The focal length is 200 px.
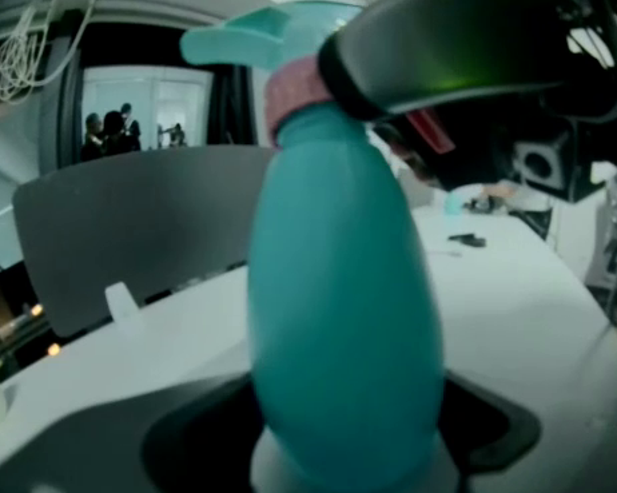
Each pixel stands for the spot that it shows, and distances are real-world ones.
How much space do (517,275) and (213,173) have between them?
0.55 metres

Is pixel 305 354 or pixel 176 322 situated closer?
pixel 305 354

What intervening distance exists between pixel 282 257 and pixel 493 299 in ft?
0.80

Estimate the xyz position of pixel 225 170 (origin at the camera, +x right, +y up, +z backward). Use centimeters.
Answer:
(-16.6, 15.0, -39.1)

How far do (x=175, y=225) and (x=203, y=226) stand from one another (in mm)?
51

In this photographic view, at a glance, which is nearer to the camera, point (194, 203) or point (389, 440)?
point (389, 440)

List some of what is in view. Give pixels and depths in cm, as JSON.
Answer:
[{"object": "spray bottle", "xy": [346, 333], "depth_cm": 5.5}]

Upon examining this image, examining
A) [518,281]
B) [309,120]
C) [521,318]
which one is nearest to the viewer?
[309,120]

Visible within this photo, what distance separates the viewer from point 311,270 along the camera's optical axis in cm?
5.9

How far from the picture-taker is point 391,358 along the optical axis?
0.05 m

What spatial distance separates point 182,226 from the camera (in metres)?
0.35

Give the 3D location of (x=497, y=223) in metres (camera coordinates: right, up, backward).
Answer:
(0.672, 0.107, -0.536)

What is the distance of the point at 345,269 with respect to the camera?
0.06 meters

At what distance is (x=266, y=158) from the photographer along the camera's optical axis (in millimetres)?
449

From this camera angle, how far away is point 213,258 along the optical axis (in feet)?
1.28

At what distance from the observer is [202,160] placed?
35.9 cm

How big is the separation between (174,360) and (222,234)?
0.27 metres

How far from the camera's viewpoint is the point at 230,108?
2.922 feet
